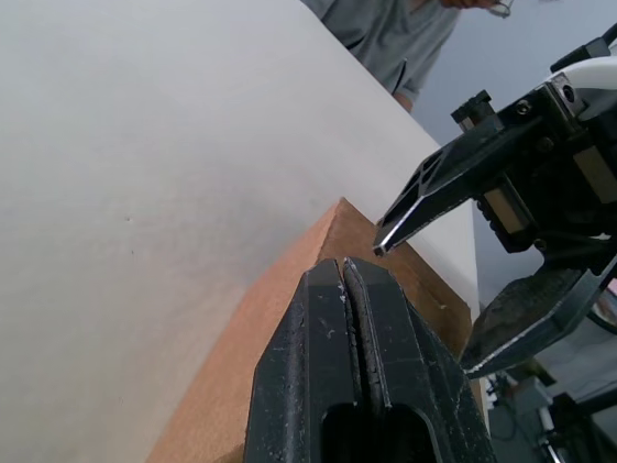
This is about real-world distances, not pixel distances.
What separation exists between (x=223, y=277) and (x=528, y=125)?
0.419 feet

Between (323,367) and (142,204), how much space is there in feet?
0.448

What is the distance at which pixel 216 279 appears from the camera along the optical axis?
175 mm

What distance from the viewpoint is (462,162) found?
0.140 metres

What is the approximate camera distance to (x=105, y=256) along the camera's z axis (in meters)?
0.150

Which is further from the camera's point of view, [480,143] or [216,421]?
[480,143]

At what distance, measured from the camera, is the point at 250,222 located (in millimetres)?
211

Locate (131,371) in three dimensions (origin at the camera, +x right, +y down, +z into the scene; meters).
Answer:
(-0.056, 0.044, 0.132)

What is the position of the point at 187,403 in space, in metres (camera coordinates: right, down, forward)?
(-0.038, 0.053, 0.131)

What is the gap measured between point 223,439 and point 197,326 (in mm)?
68

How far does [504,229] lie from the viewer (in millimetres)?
176

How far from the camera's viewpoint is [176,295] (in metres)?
0.159

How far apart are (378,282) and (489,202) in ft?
0.362

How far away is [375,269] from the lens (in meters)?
0.084

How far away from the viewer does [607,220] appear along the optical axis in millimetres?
149

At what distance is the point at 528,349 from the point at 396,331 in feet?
0.257

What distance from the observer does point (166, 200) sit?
7.24 inches

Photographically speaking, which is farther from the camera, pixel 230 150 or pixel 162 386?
pixel 230 150

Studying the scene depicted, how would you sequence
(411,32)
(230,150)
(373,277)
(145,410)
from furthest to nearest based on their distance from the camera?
(411,32) → (230,150) → (145,410) → (373,277)

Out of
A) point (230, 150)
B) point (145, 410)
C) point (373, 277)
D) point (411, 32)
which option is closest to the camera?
point (373, 277)

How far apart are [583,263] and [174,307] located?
0.146m

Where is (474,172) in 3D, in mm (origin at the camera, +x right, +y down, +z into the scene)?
(53, -19, 139)
